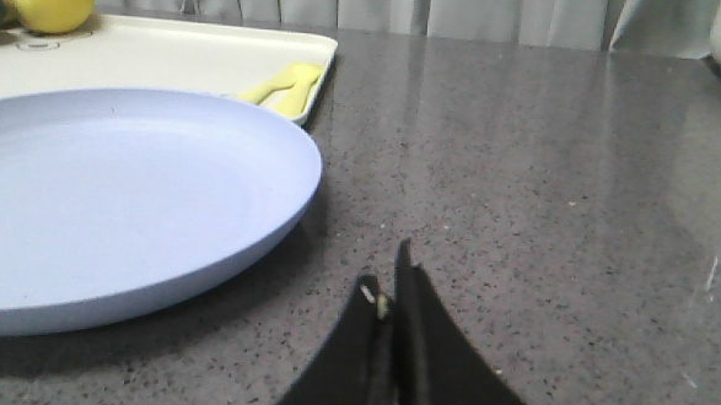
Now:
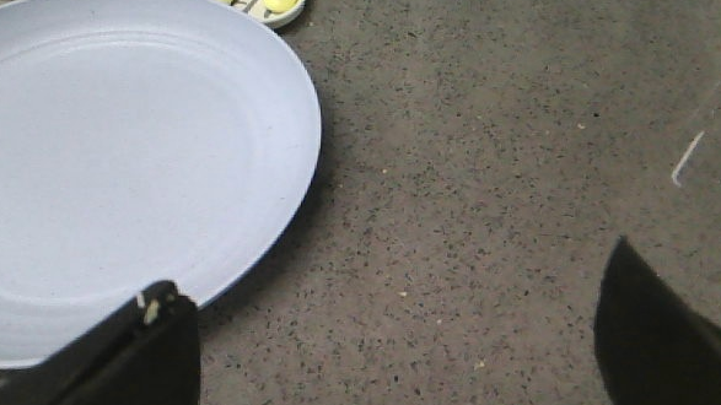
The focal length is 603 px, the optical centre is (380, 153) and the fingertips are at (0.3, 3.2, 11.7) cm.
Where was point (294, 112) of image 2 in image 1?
[295, 168]
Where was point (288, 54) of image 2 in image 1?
[297, 132]
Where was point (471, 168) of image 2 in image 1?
[468, 227]
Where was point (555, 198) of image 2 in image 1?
[557, 249]
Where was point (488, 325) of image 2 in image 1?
[501, 342]
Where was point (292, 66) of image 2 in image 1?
[301, 139]
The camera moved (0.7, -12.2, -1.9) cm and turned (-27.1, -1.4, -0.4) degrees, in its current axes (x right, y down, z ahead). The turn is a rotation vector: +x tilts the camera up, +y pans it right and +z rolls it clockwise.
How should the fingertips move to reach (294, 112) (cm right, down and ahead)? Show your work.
In image 1: (295, 168)
Lens distortion: small
Without the rotation = (295, 168) rotated by (27.1, 1.4, 0.4) degrees = (303, -137)
Shift in y = -137 - 112 = -249 px
Pixels from centre = -137 - 153 = -290 px
Depth = (focal length * move down - pixels from centre * move ahead) / shift = (603 * (-12.2) - (-290) * (-1.9)) / (-249) = (-7356.6 - 551) / (-249) = -7907.6 / (-249) = 31.8 cm
Right of the camera = (x - centre x) * depth / focal length = (294 - 380) * 31.8 / 603 = -4.5 cm
Down from the camera = (y - centre y) * depth / focal length = (112 - 153) * 31.8 / 603 = -2.2 cm
From the fingertips = (right, down, depth) - fingertips = (-4.5, -2.2, 31.8) - (0.3, 3.2, 11.7) = (-4.8, -5.4, 20.1) cm
Between the fingers? no
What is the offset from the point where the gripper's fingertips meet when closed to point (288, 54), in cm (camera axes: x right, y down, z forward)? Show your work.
In image 1: (297, 132)
Lens distortion: small
Without the rotation = (297, 132) rotated by (27.1, 1.4, 0.4) degrees = (303, -183)
Shift in y = -183 - 54 = -237 px
Pixels from centre = -183 - 153 = -336 px
Depth = (focal length * move down - pixels from centre * move ahead) / shift = (603 * (-12.2) - (-336) * (-1.9)) / (-237) = (-7356.6 - 638.4) / (-237) = -7995 / (-237) = 33.7 cm
Right of the camera = (x - centre x) * depth / focal length = (288 - 380) * 33.7 / 603 = -5.1 cm
Down from the camera = (y - centre y) * depth / focal length = (54 - 153) * 33.7 / 603 = -5.5 cm
From the fingertips = (right, down, depth) - fingertips = (-5.1, -5.5, 33.7) - (0.3, 3.2, 11.7) = (-5.4, -8.7, 22.0) cm
Between the fingers? no
